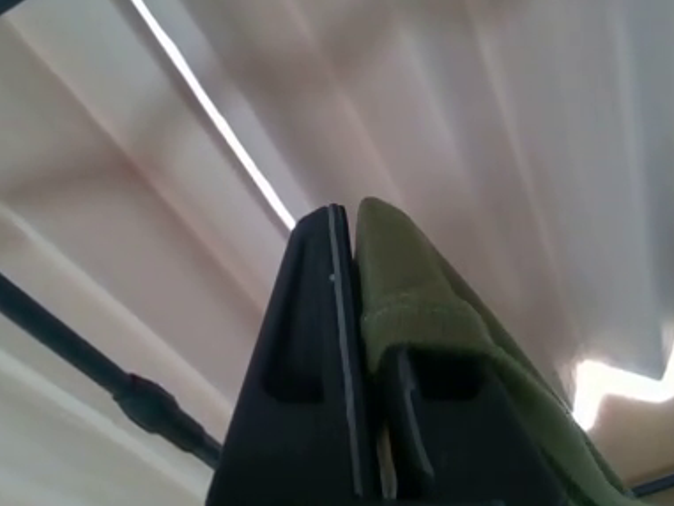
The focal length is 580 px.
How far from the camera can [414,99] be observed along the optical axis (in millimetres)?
597

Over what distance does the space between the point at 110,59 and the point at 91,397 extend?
50.9 centimetres

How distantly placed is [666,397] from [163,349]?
0.880m

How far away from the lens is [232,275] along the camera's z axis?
71.5cm

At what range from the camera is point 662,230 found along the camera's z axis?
811mm

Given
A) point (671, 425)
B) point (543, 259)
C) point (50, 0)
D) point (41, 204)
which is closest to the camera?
point (50, 0)

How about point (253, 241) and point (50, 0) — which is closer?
point (50, 0)

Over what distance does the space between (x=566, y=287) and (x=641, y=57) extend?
360 millimetres

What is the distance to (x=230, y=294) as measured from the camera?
734mm

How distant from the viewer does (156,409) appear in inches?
17.43

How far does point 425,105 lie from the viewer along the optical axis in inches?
23.76

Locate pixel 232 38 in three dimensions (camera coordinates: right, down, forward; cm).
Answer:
(-9.4, -19.3, 51.0)

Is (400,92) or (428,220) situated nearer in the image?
(400,92)

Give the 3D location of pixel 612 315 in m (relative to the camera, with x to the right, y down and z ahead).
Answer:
(0.432, 0.099, 0.922)

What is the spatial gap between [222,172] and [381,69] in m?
0.192

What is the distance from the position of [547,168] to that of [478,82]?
16.3cm

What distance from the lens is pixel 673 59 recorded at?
2.066 feet

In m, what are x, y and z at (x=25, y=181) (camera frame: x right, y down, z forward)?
(-0.305, -0.070, 0.546)

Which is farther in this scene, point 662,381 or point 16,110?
point 662,381

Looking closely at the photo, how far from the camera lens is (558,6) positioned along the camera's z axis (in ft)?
1.843

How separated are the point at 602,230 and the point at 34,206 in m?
0.695

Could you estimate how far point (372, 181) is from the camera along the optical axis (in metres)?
0.662

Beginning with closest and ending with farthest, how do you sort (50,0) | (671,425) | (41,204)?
1. (50,0)
2. (41,204)
3. (671,425)
